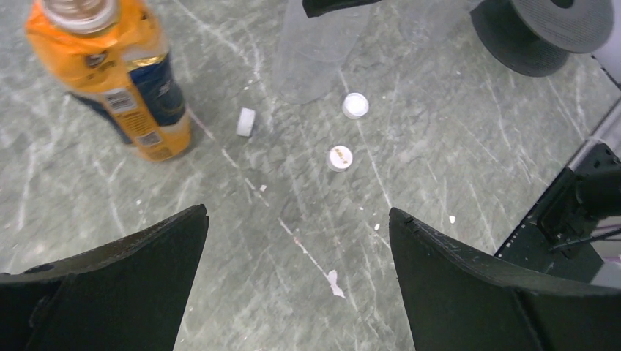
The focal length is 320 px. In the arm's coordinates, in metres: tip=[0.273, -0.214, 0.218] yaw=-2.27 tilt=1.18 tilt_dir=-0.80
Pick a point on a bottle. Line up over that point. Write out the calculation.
Bottle: at (97, 39)
Going straight down, the gripper lands at: (257, 244)
Gap right in the picture ≈ -0.103 m
Gap up in the picture ≈ 0.086 m
Picture right, in the arm's axes = (cos(yaw), sin(yaw)) = (cos(-2.27), sin(-2.27)) = (-0.644, -0.765)
Picture up, in the arm's axes = (-sin(yaw), cos(yaw)) = (0.765, -0.644)
Move = gap right × picture right + gap up × picture up = -0.103 × (-0.644, -0.765) + 0.086 × (0.765, -0.644) = (0.132, 0.023) m
Target = tip + move = (0.273, -0.214) + (0.132, 0.023) = (0.405, -0.191) m
Length of the move = √(0.132² + 0.023²) = 0.134 m
Already lined up (within 0.02 m)? 0.134 ≥ 0.02, so no
